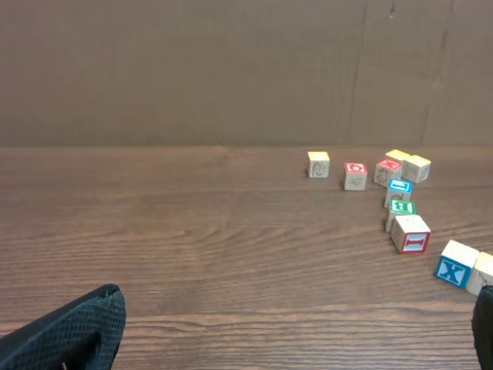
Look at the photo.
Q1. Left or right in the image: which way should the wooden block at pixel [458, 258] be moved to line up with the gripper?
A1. left

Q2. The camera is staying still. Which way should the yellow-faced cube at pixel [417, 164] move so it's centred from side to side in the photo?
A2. left

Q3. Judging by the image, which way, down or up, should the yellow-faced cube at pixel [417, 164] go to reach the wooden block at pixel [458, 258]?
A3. down

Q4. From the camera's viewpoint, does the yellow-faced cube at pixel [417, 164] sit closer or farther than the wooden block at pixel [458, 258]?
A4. farther

